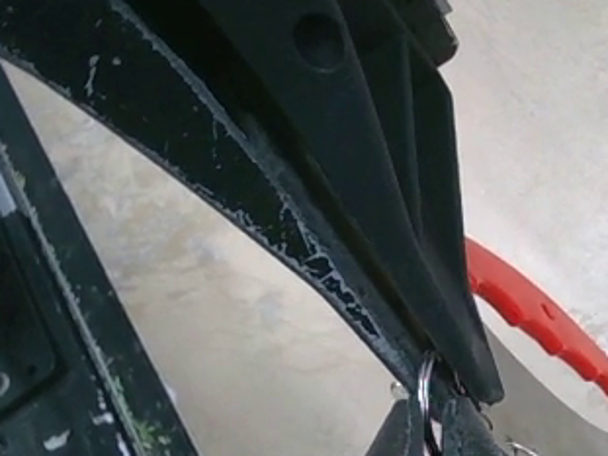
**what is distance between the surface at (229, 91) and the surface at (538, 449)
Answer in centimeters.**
approximately 11.1 centimeters

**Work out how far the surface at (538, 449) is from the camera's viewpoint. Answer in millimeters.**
approximately 178 millimeters

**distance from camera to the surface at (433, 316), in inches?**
approximately 5.8 inches

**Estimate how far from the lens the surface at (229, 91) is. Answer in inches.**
approximately 5.3 inches

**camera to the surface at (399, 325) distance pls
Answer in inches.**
approximately 5.9 inches

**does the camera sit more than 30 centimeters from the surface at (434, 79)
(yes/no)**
no

